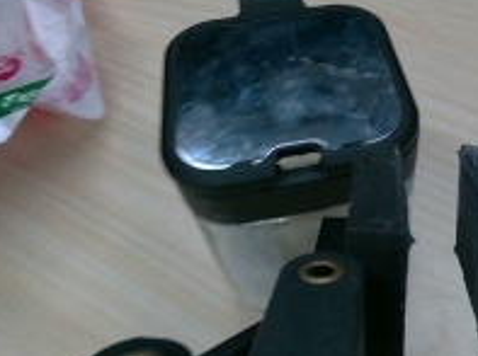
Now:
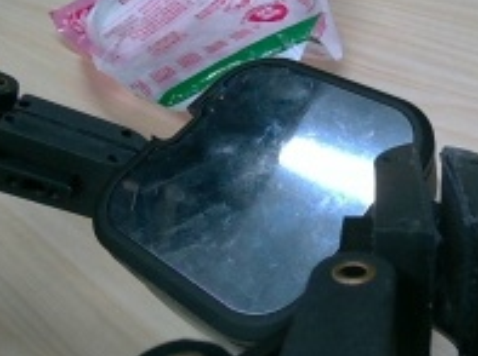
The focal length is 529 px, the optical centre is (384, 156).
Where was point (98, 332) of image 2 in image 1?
out of view
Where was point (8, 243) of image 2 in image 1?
out of view
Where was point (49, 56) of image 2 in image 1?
out of view
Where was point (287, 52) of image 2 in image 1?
out of view
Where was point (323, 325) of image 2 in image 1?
on the gripper
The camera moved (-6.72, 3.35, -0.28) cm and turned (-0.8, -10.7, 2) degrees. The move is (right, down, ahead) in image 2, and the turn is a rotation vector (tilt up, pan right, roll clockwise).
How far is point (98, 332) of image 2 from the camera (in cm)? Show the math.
Match in image 1: out of view, so can't triangulate
Estimated depth ~ 21.1 cm
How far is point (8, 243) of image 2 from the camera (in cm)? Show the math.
Match in image 1: out of view, so can't triangulate
Estimated depth ~ 24.9 cm
